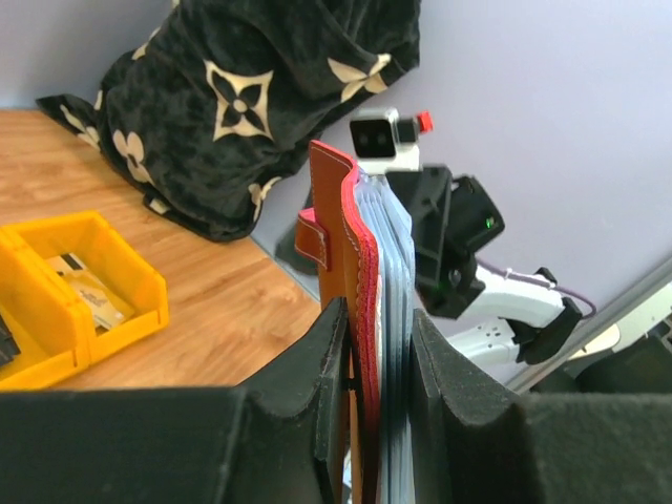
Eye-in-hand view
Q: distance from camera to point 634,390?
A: 227.0 cm
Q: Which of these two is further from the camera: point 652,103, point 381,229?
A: point 652,103
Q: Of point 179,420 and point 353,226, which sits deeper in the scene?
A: point 353,226
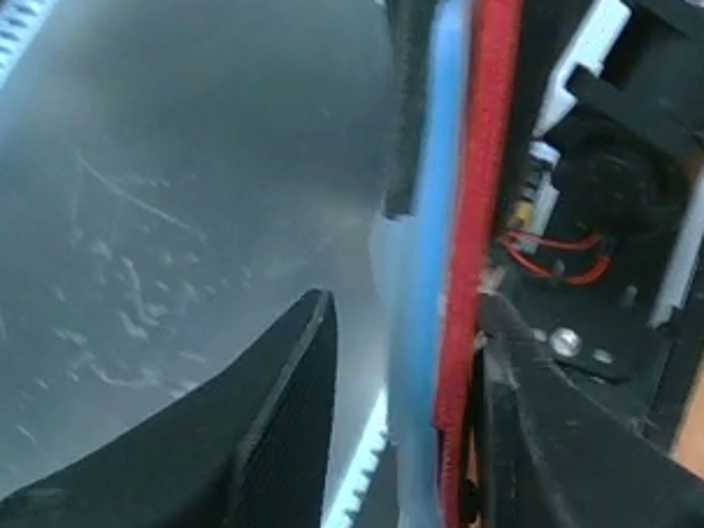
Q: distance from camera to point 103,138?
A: 64.4 cm
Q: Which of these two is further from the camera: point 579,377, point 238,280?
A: point 238,280
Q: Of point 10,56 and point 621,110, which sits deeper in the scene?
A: point 10,56
